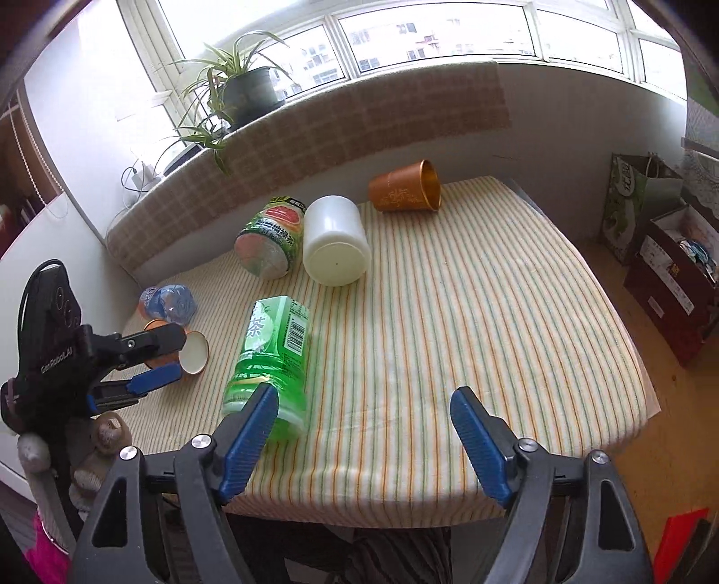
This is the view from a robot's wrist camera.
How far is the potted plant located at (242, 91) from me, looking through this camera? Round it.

Roughly 39 centimeters.

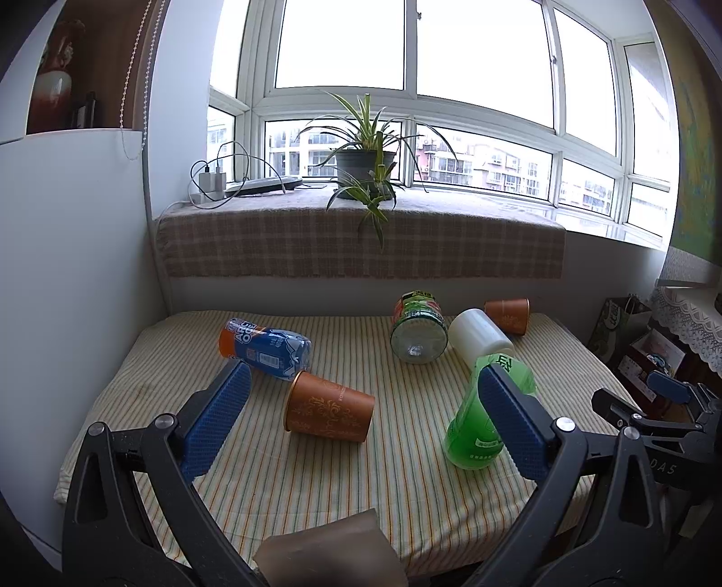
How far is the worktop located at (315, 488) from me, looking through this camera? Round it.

Roughly 21 centimeters.

